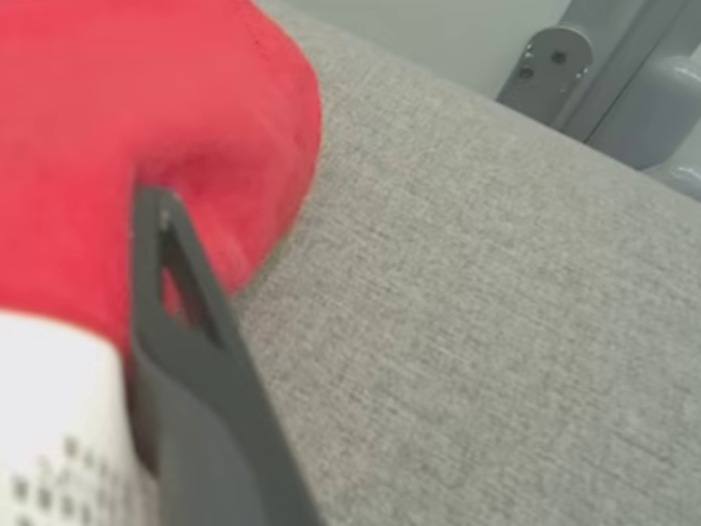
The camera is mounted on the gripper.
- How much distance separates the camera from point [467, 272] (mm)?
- 198 mm.
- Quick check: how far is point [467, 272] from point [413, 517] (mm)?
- 60 mm.
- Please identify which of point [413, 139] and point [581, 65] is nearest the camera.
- Point [413, 139].
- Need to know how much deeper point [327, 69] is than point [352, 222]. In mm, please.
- 44 mm.
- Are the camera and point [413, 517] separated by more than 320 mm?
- No.
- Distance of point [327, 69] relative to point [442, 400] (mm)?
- 102 mm.
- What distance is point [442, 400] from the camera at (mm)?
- 171 mm.
